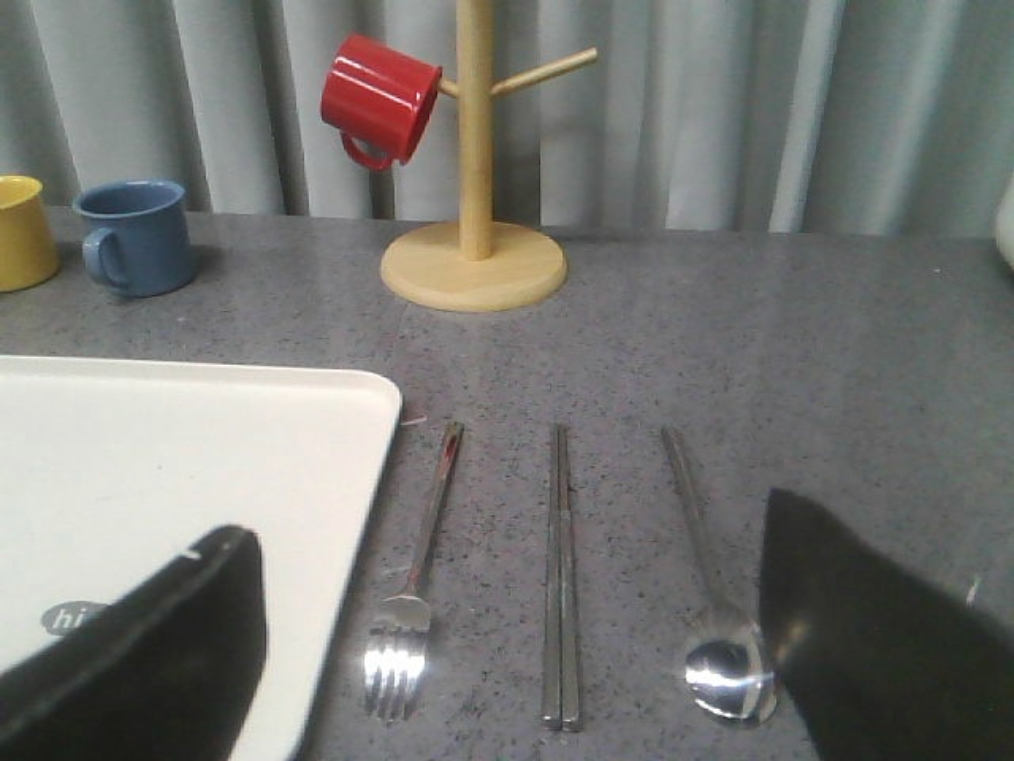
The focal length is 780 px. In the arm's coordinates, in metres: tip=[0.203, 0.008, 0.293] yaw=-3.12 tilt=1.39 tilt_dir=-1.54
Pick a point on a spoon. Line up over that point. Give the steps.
Spoon: pixel (712, 588)
Where the gripper would land: below the image
Offset right in the image: about 0.080 m
Offset up in the image: about 0.164 m
Image right, in the arm's axes = (cos(yaw), sin(yaw)) = (cos(-3.12), sin(-3.12)) = (-1.000, -0.022)
Image up, in the arm's axes = (-sin(yaw), cos(yaw)) = (0.022, -1.000)
Move = offset right * image right + offset up * image up = 0.080 * (-1.000, -0.022) + 0.164 * (0.022, -1.000) = (-0.076, -0.166) m
Target = tip + move = (0.203, 0.008) + (-0.076, -0.166) = (0.127, -0.158) m
Distance to move = sqrt((-0.076)^2 + (-0.166)^2) = 0.183 m
Lined up before moving (within 0.02 m)? 0.183 >= 0.02, so no
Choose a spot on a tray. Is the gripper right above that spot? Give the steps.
Tray: pixel (160, 460)
Where the gripper would land: below the image
Offset right in the image: about -0.199 m
Offset up in the image: about 0.253 m
Image right, in the arm's axes = (cos(yaw), sin(yaw)) = (cos(-3.12), sin(-3.12)) = (-1.000, -0.022)
Image up, in the arm's axes = (-sin(yaw), cos(yaw)) = (0.022, -1.000)
Move = offset right * image right + offset up * image up = -0.199 * (-1.000, -0.022) + 0.253 * (0.022, -1.000) = (0.205, -0.249) m
Target = tip + move = (0.203, 0.008) + (0.205, -0.249) = (0.408, -0.241) m
Distance to move = sqrt(0.205^2 + (-0.249)^2) = 0.323 m
Lined up (within 0.02 m)? 0.323 >= 0.02, so no
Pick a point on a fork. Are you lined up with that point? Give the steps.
Fork: pixel (415, 573)
Where the gripper would land: below the image
Offset right in the image: about -0.053 m
Offset up in the image: about 0.175 m
Image right, in the arm's axes = (cos(yaw), sin(yaw)) = (cos(-3.12), sin(-3.12)) = (-1.000, -0.022)
Image up, in the arm's axes = (-sin(yaw), cos(yaw)) = (0.022, -1.000)
Move = offset right * image right + offset up * image up = -0.053 * (-1.000, -0.022) + 0.175 * (0.022, -1.000) = (0.057, -0.174) m
Target = tip + move = (0.203, 0.008) + (0.057, -0.174) = (0.260, -0.166) m
Distance to move = sqrt(0.057^2 + (-0.174)^2) = 0.183 m
Lined up (within 0.02 m)? 0.183 >= 0.02, so no
